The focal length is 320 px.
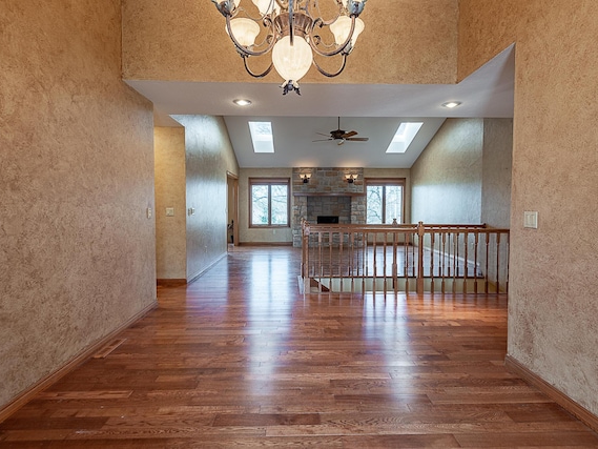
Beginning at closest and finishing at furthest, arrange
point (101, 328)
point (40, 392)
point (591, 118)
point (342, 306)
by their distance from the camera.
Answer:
point (591, 118)
point (40, 392)
point (101, 328)
point (342, 306)

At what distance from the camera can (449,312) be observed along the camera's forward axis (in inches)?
139

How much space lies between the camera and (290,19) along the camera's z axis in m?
1.77

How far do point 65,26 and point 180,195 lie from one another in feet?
9.35

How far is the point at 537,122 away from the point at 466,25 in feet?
4.42

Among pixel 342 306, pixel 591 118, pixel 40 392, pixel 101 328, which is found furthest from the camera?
pixel 342 306

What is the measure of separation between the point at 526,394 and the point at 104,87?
3.88 meters

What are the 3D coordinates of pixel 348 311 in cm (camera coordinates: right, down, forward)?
(56, 98, 357)

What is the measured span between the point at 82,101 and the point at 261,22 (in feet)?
5.61

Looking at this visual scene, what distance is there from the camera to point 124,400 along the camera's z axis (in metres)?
1.98

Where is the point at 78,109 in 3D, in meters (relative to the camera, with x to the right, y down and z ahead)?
(-1.65, -0.86, 2.40)

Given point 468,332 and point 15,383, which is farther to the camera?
point 468,332

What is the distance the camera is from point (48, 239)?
7.00ft

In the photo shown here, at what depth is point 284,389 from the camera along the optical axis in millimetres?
2066

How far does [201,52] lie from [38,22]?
121cm

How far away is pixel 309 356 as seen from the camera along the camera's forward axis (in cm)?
251

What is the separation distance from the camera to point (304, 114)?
13.0 feet

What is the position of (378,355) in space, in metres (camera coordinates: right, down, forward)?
(0.63, 1.04, 2.51)

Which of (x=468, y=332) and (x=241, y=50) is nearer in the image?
(x=241, y=50)

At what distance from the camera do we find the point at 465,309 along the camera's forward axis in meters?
3.64

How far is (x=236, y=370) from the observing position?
2308 millimetres

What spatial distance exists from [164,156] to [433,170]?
21.3 ft

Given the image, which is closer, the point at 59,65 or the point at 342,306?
the point at 59,65
